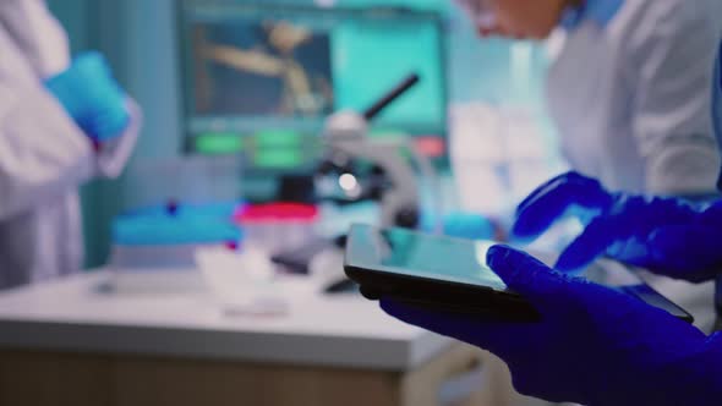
Comparing the black tablet and the microscope at (364, 185), the more distant object is the microscope.
The camera sees the blue glove on background person at (92, 97) at a depth of 5.0 ft.
The straight-line distance between the blue glove on background person at (92, 97) and the microscope at (364, 185) is 1.3 ft.
